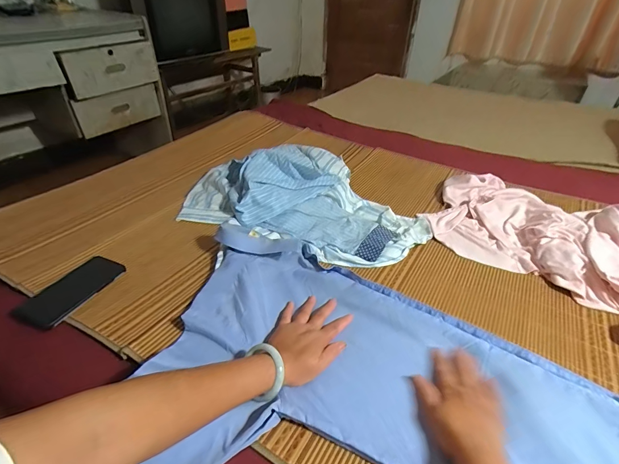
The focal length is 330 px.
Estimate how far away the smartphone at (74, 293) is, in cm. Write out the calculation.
Edge pixels: (24, 324), (120, 263)
Real span across the line of sight ≈ 20.0 cm
Apparent span = √((120 − 24)² + (324 − 263)²) = 114 px
Distance from the camera = focal length × real span ÷ apparent span = 330 × 20.0 ÷ 114 = 57.9 cm
